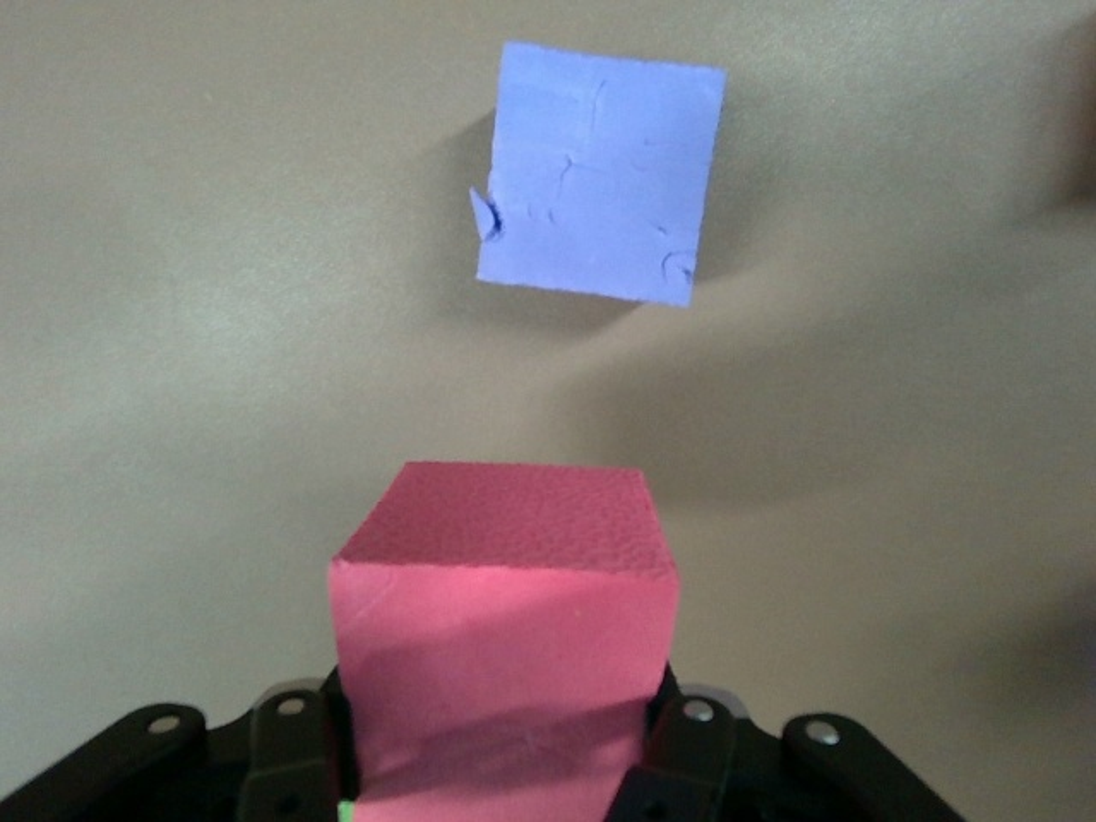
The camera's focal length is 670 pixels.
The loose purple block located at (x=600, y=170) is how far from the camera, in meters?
0.177 meters
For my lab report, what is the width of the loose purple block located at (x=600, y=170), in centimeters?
5.9 centimeters
